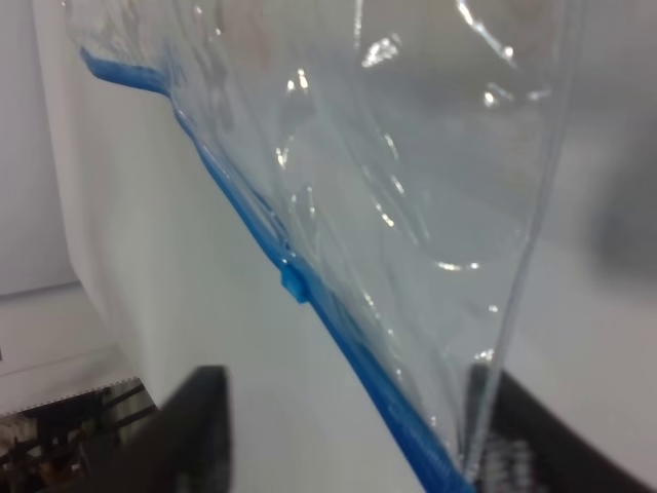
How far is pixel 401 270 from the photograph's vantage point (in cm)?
19.4

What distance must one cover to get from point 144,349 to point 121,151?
174 millimetres

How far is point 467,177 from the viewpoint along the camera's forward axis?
0.164m

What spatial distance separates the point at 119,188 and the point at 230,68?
265 millimetres

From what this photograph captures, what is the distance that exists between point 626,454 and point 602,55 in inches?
3.44

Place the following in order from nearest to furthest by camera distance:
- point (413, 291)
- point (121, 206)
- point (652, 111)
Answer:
point (652, 111) → point (413, 291) → point (121, 206)

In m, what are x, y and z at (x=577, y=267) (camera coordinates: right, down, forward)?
(0.058, 0.004, 0.143)

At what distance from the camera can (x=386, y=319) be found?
20.2 cm

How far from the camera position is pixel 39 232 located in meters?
0.793

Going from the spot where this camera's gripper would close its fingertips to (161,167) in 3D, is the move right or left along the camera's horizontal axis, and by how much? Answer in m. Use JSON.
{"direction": "left", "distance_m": 0.111}

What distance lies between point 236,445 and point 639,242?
11.75 inches

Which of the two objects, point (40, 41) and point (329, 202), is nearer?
point (329, 202)

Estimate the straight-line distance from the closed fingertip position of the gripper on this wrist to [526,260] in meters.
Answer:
0.064

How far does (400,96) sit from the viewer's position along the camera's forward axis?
183 millimetres

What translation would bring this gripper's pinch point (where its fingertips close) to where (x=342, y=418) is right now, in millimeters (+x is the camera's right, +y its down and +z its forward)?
(2, 38, 134)

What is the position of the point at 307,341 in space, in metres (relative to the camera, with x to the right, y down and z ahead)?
(-0.008, 0.039, 0.268)

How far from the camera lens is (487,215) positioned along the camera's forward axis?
162 millimetres

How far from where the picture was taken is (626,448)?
0.461ft

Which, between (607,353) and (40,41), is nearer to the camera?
(607,353)

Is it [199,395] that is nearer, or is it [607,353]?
[199,395]

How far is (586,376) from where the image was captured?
0.480 feet

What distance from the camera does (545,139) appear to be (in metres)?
0.143

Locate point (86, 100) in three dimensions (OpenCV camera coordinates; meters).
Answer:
(-0.210, -0.132, 0.549)

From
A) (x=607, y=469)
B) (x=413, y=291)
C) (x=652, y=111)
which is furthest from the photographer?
(x=413, y=291)

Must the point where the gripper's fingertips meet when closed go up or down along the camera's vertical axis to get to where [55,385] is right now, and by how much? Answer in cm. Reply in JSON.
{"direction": "down", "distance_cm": 27.6}

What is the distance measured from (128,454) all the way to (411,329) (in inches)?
4.77

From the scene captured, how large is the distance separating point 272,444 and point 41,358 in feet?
4.015
